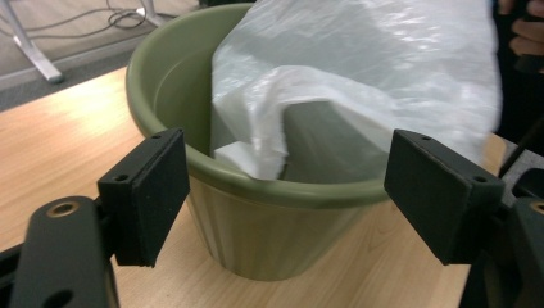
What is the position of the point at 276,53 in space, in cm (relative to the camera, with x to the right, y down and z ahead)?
(0.4, -7.5, 20.8)

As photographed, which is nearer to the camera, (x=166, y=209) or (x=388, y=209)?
(x=166, y=209)

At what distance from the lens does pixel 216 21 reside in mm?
242

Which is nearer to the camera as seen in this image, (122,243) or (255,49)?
(122,243)

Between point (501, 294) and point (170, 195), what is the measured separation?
9.4cm

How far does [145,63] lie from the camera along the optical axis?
17.9 cm

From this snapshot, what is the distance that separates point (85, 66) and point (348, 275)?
1.73 meters

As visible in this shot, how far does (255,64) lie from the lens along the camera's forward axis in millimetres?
214

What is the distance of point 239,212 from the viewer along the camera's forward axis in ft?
0.54

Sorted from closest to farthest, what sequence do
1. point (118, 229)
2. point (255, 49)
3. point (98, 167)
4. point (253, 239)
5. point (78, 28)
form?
point (118, 229), point (253, 239), point (255, 49), point (98, 167), point (78, 28)

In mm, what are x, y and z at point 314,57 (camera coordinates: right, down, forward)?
(31, -67, 194)

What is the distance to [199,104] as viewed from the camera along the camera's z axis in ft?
0.85

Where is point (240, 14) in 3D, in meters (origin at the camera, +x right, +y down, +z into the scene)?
(-0.027, -0.125, 0.248)

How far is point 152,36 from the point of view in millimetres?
195

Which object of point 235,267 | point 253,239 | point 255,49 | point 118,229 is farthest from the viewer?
point 235,267

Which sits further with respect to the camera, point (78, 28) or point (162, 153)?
point (78, 28)

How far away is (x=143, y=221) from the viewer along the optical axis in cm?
7.4

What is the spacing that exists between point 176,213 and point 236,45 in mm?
170

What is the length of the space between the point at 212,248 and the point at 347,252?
0.15m

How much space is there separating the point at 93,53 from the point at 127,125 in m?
1.51

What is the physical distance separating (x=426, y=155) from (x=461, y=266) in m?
0.32

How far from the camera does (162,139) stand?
9.2 centimetres

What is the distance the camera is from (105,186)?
0.07 m
